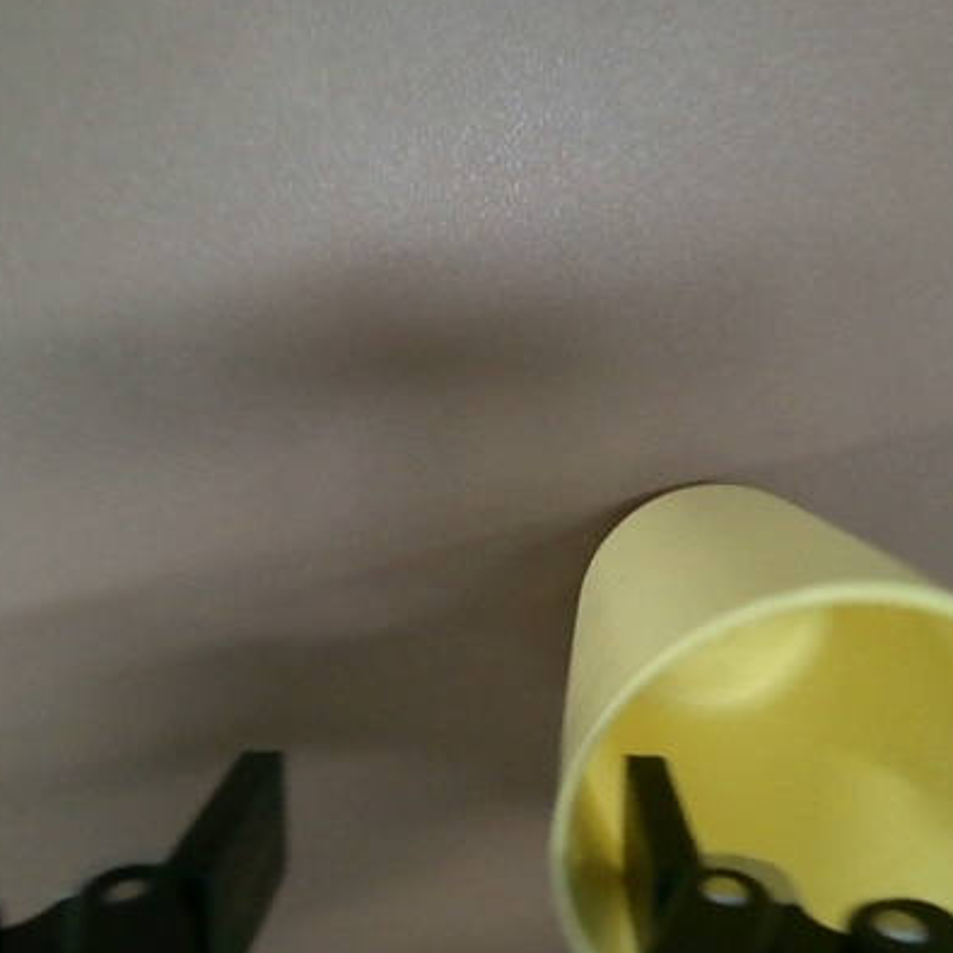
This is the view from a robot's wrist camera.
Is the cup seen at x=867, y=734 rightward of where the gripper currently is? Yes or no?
Yes.
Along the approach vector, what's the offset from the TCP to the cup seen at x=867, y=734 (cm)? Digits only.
2.2
